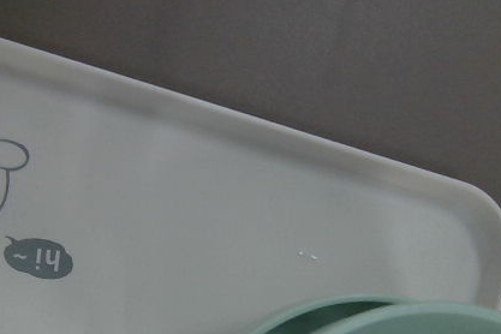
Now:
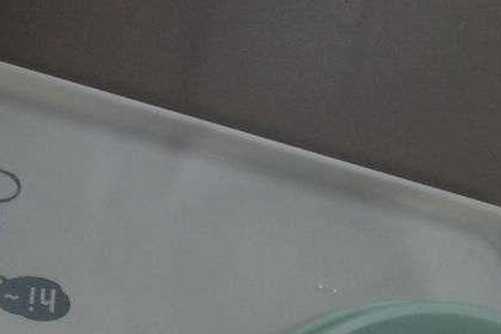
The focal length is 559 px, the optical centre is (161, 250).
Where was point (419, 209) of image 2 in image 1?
[394, 184]
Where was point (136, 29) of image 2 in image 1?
[136, 13]
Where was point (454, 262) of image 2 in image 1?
[425, 234]
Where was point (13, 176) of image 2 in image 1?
[22, 146]
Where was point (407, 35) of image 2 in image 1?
[388, 22]
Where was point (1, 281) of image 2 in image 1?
[11, 242]
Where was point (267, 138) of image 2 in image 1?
[255, 116]
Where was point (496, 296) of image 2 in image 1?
[463, 265]
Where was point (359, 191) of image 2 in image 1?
[339, 167]
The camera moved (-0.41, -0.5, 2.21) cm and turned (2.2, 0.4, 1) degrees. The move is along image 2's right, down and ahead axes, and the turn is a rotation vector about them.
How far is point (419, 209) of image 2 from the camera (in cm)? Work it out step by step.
Same point in image 1: (394, 184)
Lens distortion: small
Corrected for the turn = (394, 184) rotated by (-2.2, -0.4, -1) degrees = (388, 202)
Disparity in x = 388 - 419 = -31 px
Pixels from centre = 388 - 161 = 227 px
Depth = (focal length * move right - pixels from centre * move ahead) / disparity = (559 * (-0.41) - 227 * 2.21) / (-31) = (-229.19 - 501.67) / (-31) = -730.86 / (-31) = 23.6 cm
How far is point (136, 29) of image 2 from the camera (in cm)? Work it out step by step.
Same point in image 1: (136, 13)
Lens distortion: small
Corrected for the turn = (136, 13) rotated by (-2.2, -0.4, -1) degrees = (129, 38)
Disparity in y = 38 - 29 = 9 px, too small to triangulate
Depth by eye ≈ 21.4 cm
